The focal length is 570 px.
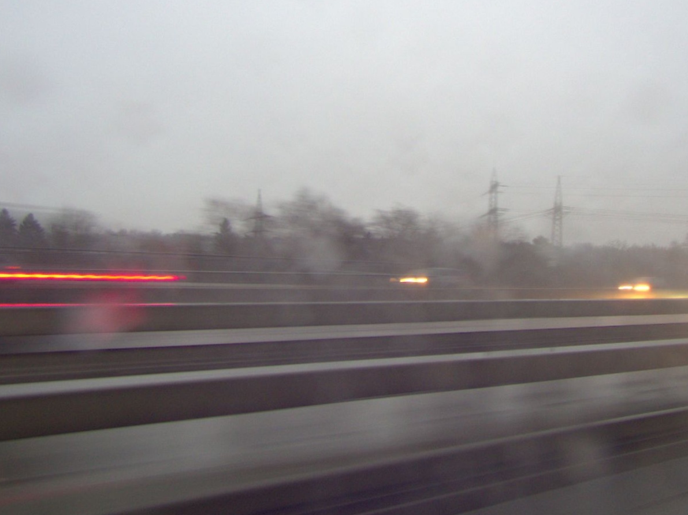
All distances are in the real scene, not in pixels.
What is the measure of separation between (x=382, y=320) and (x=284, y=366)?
787 mm

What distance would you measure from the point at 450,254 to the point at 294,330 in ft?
142

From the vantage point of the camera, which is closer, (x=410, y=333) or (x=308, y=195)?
(x=410, y=333)

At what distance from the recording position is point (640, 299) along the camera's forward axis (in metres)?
5.56

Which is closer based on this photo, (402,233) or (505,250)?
(402,233)

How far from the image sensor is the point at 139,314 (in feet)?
11.2

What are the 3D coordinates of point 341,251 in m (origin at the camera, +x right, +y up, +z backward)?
(-0.16, 0.39, -39.34)

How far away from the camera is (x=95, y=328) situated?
332 cm

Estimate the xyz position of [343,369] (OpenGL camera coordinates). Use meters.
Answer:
(0.00, -0.86, -4.50)

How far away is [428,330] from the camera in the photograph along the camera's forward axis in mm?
4874

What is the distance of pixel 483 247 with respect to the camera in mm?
42582

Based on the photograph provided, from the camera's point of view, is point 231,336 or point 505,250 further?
point 505,250

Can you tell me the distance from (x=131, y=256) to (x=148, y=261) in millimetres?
205

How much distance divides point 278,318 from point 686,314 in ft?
17.9

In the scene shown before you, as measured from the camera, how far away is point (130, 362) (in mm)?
3756

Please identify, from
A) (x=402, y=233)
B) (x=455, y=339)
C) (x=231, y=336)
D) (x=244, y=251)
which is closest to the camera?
(x=231, y=336)

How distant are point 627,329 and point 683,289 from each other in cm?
70

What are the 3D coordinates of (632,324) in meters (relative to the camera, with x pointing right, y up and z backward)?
(3.20, -0.72, -6.09)

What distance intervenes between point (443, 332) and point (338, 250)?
113ft

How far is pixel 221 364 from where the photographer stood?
13.1 feet

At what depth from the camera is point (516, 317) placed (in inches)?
200

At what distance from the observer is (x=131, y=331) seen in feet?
11.4

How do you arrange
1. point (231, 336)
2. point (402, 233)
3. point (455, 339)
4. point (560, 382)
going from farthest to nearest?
point (402, 233) > point (455, 339) > point (231, 336) > point (560, 382)
